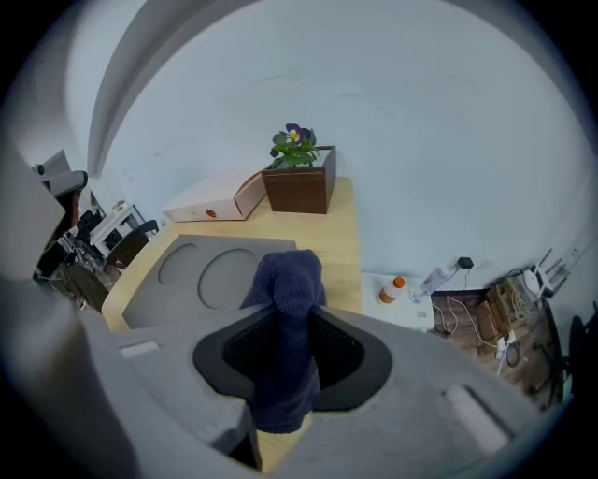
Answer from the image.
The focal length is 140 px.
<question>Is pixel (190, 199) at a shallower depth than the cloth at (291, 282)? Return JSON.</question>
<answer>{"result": false}</answer>
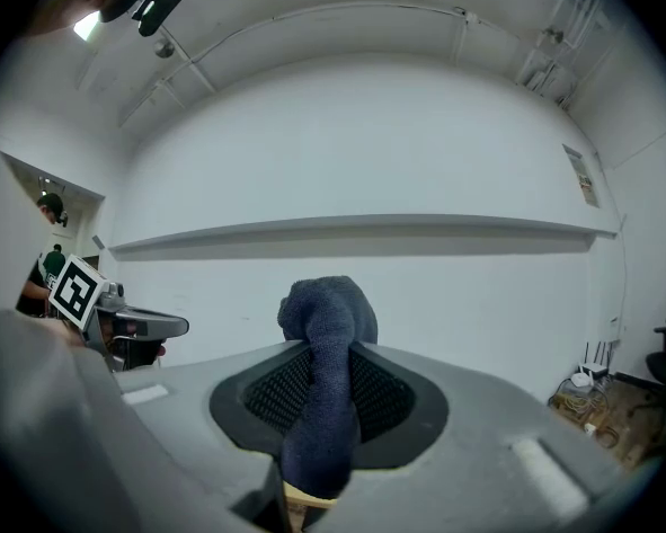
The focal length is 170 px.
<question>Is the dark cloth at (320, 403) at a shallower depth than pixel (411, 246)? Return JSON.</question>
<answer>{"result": true}</answer>
